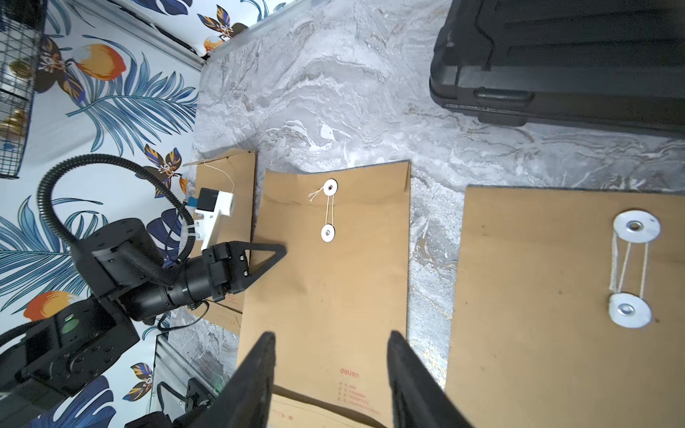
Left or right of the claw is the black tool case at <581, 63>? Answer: Right, that's it.
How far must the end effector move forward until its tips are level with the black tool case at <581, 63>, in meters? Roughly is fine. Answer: Close to 0.13 m.
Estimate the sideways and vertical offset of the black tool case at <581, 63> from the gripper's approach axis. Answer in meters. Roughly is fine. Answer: The gripper should go 0.17 m right and 0.10 m up.
